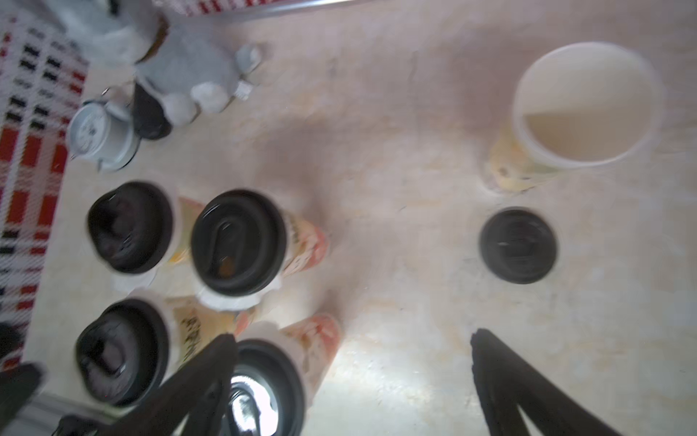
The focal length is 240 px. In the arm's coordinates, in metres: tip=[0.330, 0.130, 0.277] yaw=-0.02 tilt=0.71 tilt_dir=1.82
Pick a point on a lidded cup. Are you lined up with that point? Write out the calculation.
Lidded cup: at (263, 389)
Where the gripper would land, going straight down: (393, 295)
Error right in the image ≈ -0.088 m
Error up in the image ≈ -0.053 m
Image right, in the arm's axes = (cos(yaw), sin(yaw)) = (cos(-0.02), sin(-0.02)) = (1.000, -0.020)
Image up, in the arm's axes = (-sin(yaw), cos(yaw)) = (0.020, 1.000)
Move = error right × image right + error up × image up = -0.088 × (1.000, -0.020) + (-0.053) × (0.020, 1.000) = (-0.089, -0.051) m
New position = tip + move = (0.330, 0.130) + (-0.089, -0.051) = (0.241, 0.079) m
Distance to move = √((-0.089)² + (-0.051)²) = 0.103 m
Lined up (within 0.02 m)? 0.103 ≥ 0.02, so no
